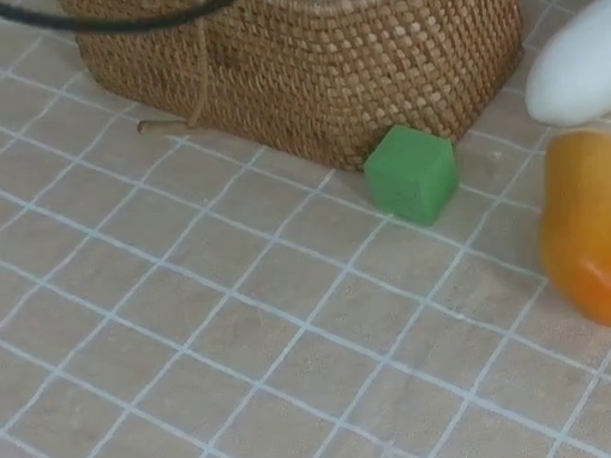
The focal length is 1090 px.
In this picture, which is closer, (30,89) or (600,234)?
(600,234)

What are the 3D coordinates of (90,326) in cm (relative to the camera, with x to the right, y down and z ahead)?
(-11.1, 5.1, 58.2)

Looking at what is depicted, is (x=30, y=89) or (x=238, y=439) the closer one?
(x=238, y=439)

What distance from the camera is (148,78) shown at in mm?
666

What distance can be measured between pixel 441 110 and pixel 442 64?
0.030 metres

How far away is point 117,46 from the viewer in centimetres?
66.2

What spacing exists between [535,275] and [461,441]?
104mm

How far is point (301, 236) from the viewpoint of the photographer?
0.598m

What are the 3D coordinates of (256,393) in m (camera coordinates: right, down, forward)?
(-0.024, 0.081, 0.536)

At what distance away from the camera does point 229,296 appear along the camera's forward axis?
57.9 centimetres

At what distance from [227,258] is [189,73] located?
0.373 ft

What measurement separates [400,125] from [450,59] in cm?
4.5

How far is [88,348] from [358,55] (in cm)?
20.4

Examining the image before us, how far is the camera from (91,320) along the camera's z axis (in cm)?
58.4

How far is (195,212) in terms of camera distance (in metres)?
0.622

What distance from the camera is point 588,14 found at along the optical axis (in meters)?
0.615

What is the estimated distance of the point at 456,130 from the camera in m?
0.616

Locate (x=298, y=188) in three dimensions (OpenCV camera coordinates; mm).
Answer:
(-4, -23, 621)

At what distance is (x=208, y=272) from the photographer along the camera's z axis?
59.1 centimetres

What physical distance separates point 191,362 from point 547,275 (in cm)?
18.3
